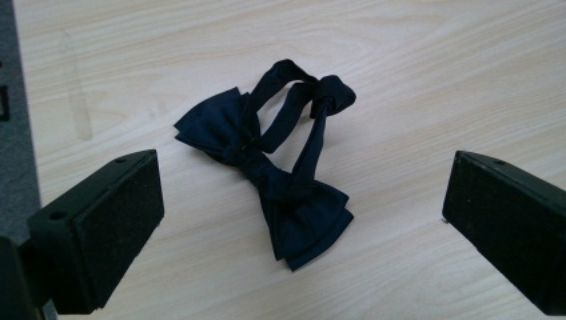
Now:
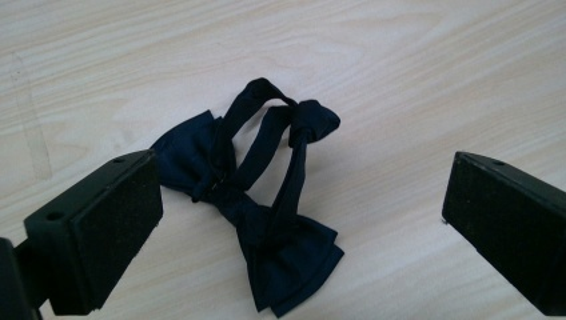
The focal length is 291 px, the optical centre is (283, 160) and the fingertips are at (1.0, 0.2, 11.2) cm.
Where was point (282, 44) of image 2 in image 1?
[303, 35]
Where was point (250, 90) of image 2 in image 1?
[276, 69]
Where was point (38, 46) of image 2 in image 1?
[84, 24]
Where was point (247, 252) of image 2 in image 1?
[268, 208]
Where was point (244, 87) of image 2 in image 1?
[271, 67]
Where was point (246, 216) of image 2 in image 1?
[269, 176]
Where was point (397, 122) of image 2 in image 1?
[403, 107]
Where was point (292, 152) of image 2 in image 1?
[314, 122]
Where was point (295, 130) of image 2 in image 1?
[318, 99]
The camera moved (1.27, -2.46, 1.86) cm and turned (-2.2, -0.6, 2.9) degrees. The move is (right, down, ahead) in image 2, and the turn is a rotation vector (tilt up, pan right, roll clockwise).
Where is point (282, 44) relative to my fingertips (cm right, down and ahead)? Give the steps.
In image 1: (303, 35)
Lens distortion: small
Without the rotation = (303, 35) rotated by (2.2, 0.6, -2.9) degrees = (300, 20)
Parallax in y = 20 - 44 = -24 px
Pixels from centre = 20 - 160 = -140 px
Depth = (focal length * move down - pixels from centre * move ahead) / parallax = (291 * (-2.46) - (-140) * 1.86) / (-24) = (-715.86 - (-260.4)) / (-24) = -455.46 / (-24) = 19.0 cm
Right of the camera = (x - centre x) * depth / focal length = (282 - 283) * 19.0 / 291 = -0.1 cm
Down from the camera = (y - centre y) * depth / focal length = (44 - 160) * 19.0 / 291 = -7.6 cm
Offset = (right, down, depth) - fingertips = (-0.1, -7.6, 19.0) - (1.0, 0.2, 11.2) = (-1.1, -7.8, 7.8) cm
Between the fingers? no
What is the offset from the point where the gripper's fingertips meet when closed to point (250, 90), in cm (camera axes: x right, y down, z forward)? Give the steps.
In image 1: (276, 69)
Lens distortion: small
Without the rotation = (276, 69) rotated by (2.2, 0.6, -2.9) degrees = (274, 57)
Parallax in y = 57 - 90 = -33 px
Pixels from centre = 57 - 160 = -103 px
Depth = (focal length * move down - pixels from centre * move ahead) / parallax = (291 * (-2.46) - (-103) * 1.86) / (-33) = (-715.86 - (-191.58)) / (-33) = -524.28 / (-33) = 15.9 cm
Right of the camera = (x - centre x) * depth / focal length = (250 - 283) * 15.9 / 291 = -1.8 cm
Down from the camera = (y - centre y) * depth / focal length = (90 - 160) * 15.9 / 291 = -3.8 cm
Offset = (right, down, depth) - fingertips = (-1.8, -3.8, 15.9) - (1.0, 0.2, 11.2) = (-2.8, -4.0, 4.7) cm
Between the fingers? no
